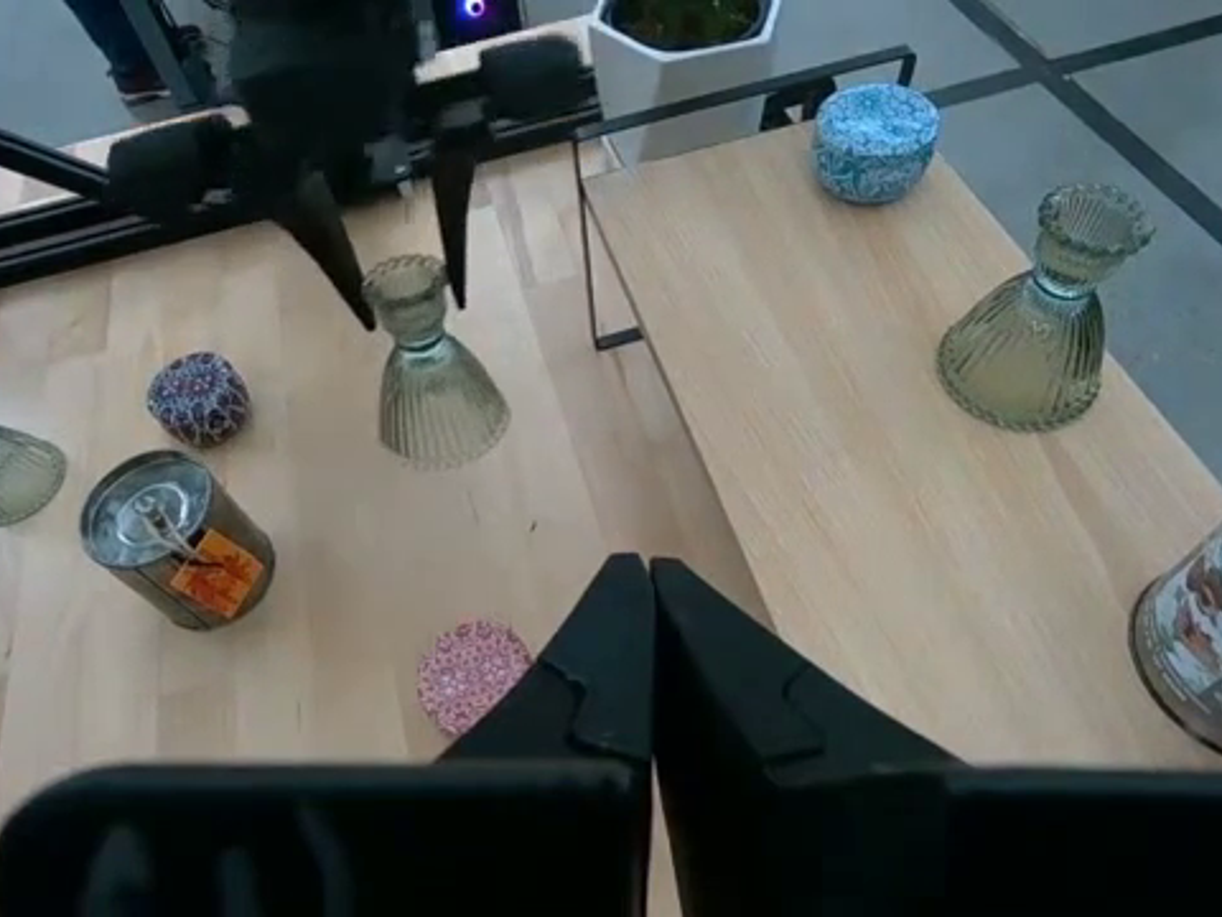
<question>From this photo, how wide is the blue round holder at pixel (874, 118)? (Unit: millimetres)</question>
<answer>roughly 57 mm</answer>
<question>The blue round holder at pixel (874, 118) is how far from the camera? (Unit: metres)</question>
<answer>roughly 0.421 m</answer>
